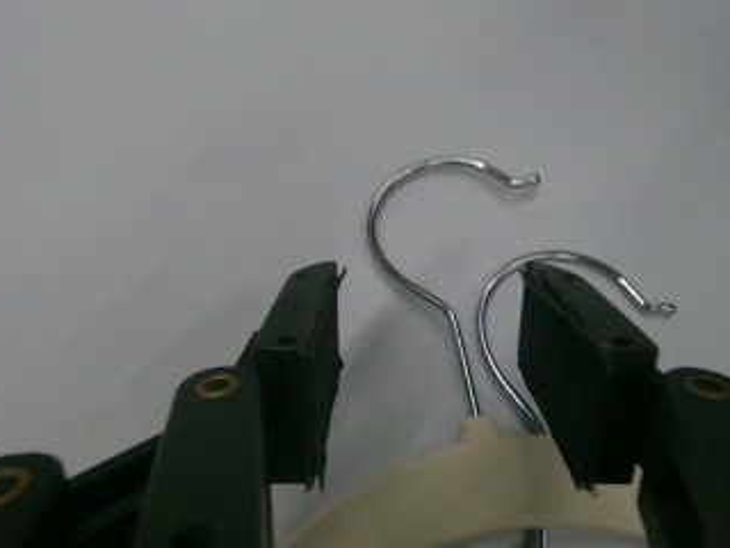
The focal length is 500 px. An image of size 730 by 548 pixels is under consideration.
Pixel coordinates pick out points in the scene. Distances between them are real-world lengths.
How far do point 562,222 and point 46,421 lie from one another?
145mm

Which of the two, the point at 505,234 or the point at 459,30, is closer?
the point at 505,234

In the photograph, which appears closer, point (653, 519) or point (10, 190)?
point (653, 519)

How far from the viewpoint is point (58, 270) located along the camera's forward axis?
0.139 m

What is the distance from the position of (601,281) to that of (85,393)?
137 mm

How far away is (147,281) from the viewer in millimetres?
137

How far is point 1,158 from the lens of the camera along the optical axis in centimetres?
15.7

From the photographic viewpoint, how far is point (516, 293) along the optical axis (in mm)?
133

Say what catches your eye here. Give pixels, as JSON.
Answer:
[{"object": "wire hooks", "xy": [372, 218]}]

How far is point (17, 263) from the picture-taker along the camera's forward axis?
14.0cm

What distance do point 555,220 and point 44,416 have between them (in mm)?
144

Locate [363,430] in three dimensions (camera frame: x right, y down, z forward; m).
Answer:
(0.000, 0.037, 0.118)

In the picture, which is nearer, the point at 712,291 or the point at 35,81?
the point at 712,291

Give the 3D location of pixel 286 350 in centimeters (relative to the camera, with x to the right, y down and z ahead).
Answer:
(-1.1, 1.0, 6.8)

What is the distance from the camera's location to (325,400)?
8.0cm

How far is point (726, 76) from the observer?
167mm

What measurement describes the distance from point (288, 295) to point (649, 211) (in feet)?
0.381

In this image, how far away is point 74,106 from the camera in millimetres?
166
